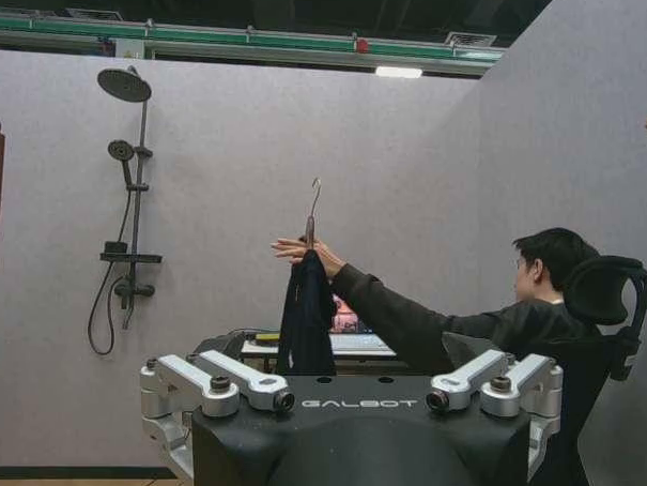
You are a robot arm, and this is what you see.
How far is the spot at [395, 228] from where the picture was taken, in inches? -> 78.4 inches.
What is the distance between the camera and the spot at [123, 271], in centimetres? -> About 185.4 centimetres from the camera.
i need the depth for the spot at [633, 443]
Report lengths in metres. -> That's 1.054 metres.
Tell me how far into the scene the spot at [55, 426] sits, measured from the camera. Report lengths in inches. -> Close to 71.0 inches.
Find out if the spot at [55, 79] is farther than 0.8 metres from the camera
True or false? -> true
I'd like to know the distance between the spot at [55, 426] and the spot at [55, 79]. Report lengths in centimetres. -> Around 171.1 centimetres, point to point.
